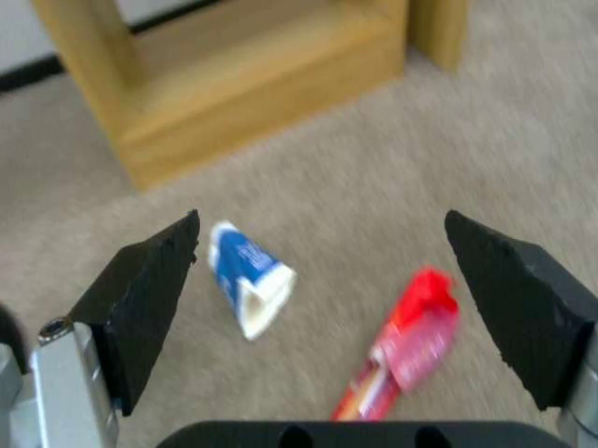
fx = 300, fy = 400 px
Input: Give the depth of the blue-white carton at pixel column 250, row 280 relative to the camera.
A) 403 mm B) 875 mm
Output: A) 403 mm
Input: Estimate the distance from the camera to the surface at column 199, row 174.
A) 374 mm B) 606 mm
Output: B) 606 mm
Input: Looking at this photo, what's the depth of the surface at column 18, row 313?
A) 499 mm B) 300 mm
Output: A) 499 mm
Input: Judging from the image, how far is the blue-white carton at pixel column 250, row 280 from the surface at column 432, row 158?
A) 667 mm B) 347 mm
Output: B) 347 mm
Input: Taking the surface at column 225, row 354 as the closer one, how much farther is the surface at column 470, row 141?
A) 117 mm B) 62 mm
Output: A) 117 mm
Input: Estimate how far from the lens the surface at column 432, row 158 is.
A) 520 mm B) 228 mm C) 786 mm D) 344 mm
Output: A) 520 mm
